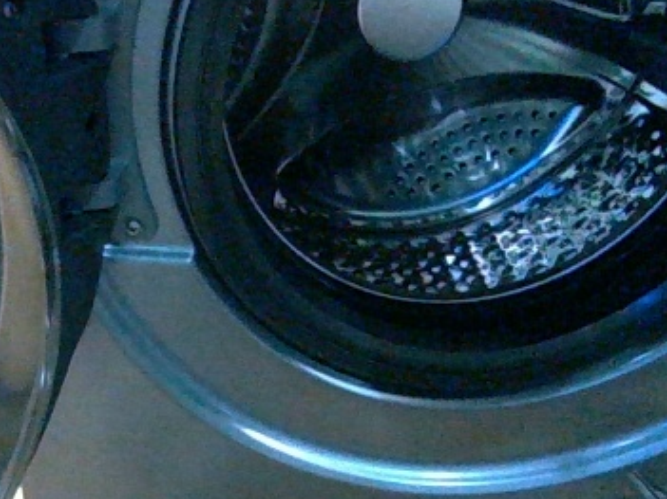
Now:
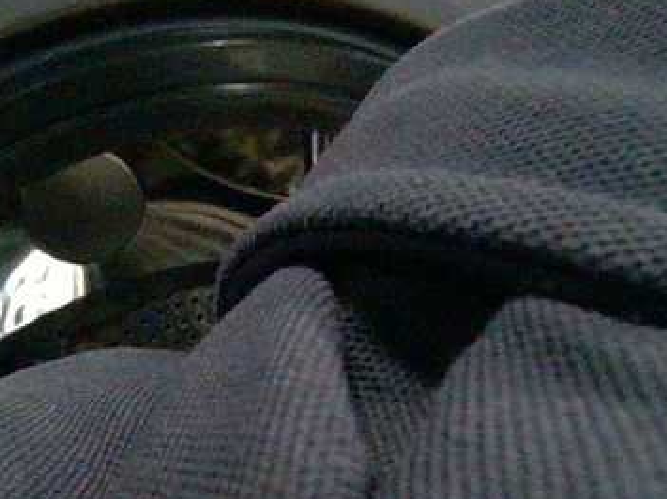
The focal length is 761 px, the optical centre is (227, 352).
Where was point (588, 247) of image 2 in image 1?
out of view
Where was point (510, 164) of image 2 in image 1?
out of view
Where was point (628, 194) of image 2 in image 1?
out of view
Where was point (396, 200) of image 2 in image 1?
out of view
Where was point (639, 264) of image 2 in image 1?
out of view
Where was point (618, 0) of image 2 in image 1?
out of view
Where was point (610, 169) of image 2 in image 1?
out of view
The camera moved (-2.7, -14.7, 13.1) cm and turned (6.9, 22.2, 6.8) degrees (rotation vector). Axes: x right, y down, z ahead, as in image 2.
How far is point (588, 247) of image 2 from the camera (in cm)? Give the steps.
Match in image 1: out of view, so can't triangulate
Depth by eye: about 5.7 cm
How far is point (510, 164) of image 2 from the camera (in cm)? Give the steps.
Match in image 1: out of view, so can't triangulate
Depth by eye: about 6.5 cm
